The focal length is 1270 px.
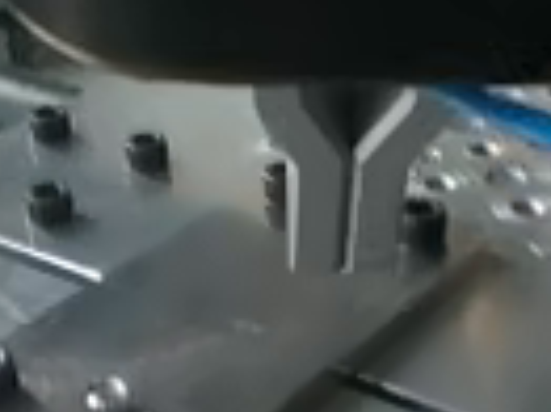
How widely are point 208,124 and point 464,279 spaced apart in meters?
0.092

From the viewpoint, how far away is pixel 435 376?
0.205 m

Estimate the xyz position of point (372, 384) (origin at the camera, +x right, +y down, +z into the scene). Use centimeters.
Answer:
(1.5, 2.8, 20.4)

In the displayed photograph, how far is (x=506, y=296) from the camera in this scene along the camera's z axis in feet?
0.743

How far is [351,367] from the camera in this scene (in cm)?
20.5

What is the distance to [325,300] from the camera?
0.718 feet

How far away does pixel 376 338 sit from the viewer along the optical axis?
0.690ft

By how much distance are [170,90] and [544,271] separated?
0.120 m

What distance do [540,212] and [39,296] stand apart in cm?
9.9

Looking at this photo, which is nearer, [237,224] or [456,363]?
[456,363]

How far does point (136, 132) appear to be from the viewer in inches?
11.09

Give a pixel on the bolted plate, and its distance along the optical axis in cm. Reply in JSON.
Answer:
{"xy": [174, 376], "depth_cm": 19.9}

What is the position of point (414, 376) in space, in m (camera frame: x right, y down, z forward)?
(0.022, 0.027, 0.205)

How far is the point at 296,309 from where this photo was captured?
216 millimetres

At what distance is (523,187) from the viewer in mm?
265

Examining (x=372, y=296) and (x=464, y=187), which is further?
(x=464, y=187)

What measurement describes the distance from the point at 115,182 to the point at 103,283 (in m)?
0.052
